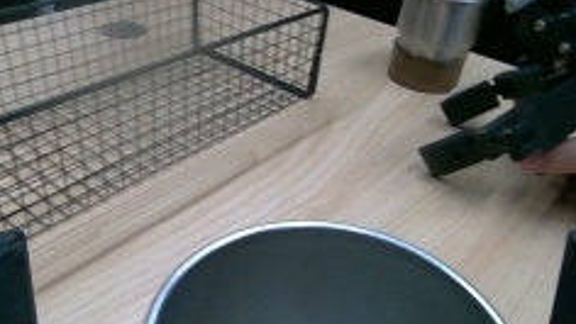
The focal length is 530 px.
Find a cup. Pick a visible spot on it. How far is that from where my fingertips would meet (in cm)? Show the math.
Where the fingertips would meet: at (287, 247), depth ~ 11.2 cm
Cup: at (430, 3), depth ~ 43.3 cm
Forward = object depth - fingertip depth = 43.3 - 11.2 = 32.1 cm
Right of the fingertips ~ 14.9 cm
Down from the fingertips ~ -18.2 cm
Total distance = sqrt(forward**2 + right**2 + down**2) = sqrt(32.1**2 + 14.9**2 + (-18.2)**2) = 39.8 cm
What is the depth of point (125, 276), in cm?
28.2
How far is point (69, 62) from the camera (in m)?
0.484
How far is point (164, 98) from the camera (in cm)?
43.6
